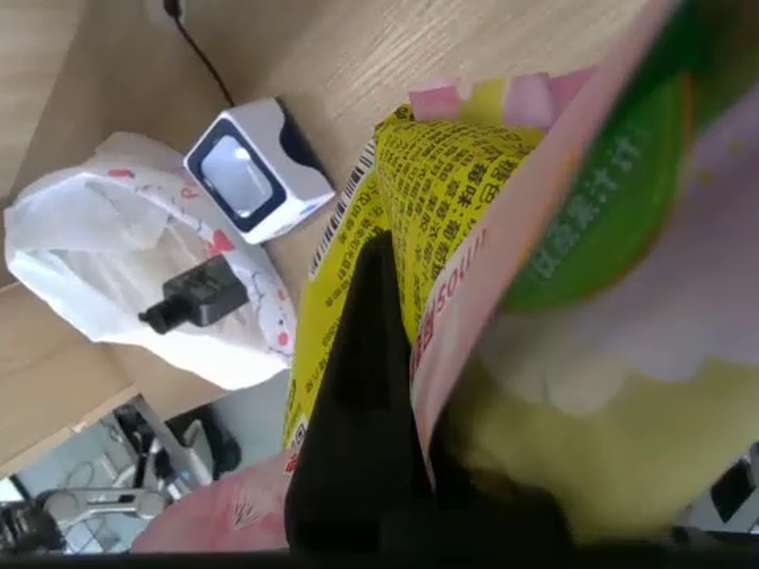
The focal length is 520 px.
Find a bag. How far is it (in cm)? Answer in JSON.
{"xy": [116, 223], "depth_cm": 64.6}
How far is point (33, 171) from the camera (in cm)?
80.2
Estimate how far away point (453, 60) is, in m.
0.388
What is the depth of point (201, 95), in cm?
54.2
